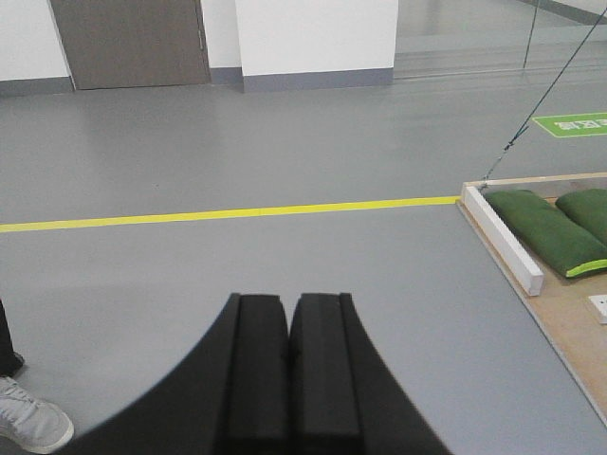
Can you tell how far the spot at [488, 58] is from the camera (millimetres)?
Roughly 3096 mm
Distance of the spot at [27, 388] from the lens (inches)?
Roughly 45.6 in
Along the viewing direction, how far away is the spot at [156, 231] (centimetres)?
Roughly 171.2 cm
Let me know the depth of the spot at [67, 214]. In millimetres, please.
Roughly 1848 mm
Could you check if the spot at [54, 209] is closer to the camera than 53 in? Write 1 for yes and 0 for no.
0
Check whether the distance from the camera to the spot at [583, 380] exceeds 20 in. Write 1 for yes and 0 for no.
1
